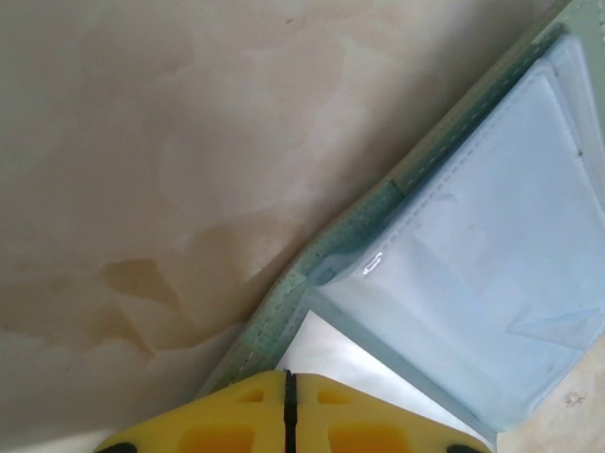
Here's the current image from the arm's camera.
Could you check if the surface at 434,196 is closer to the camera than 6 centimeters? no
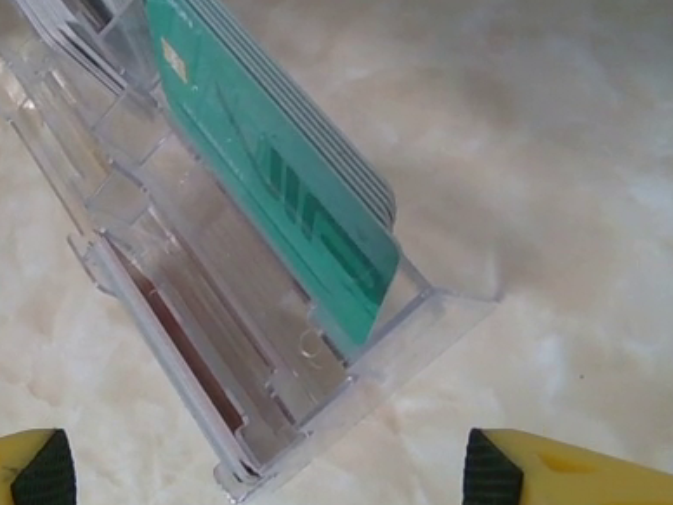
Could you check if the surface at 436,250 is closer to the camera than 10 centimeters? no
